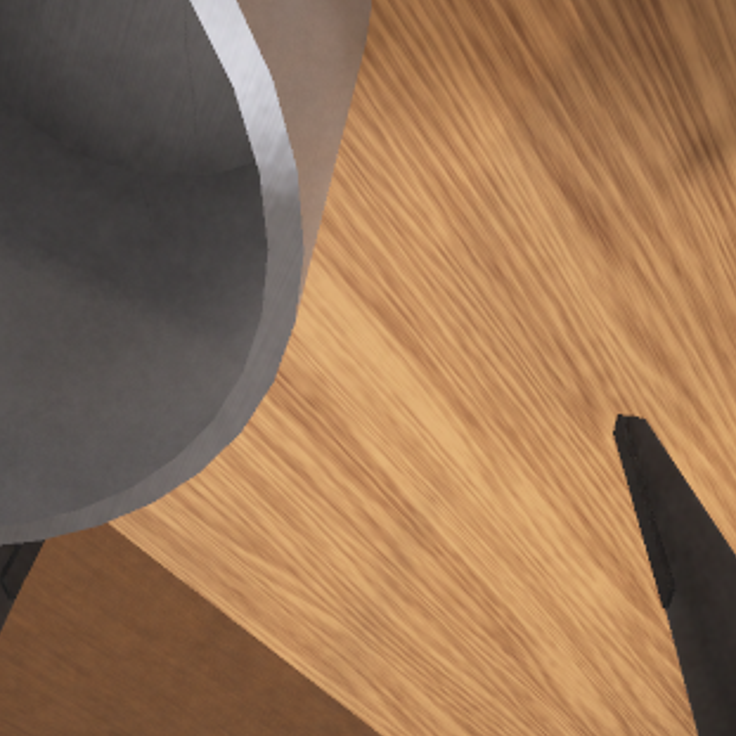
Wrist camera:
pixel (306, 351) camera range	19 cm.
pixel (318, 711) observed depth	199 cm.
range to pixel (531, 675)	28 cm.
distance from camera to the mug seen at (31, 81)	14 cm.
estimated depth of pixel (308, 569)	25 cm.
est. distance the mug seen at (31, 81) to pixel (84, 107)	1 cm.
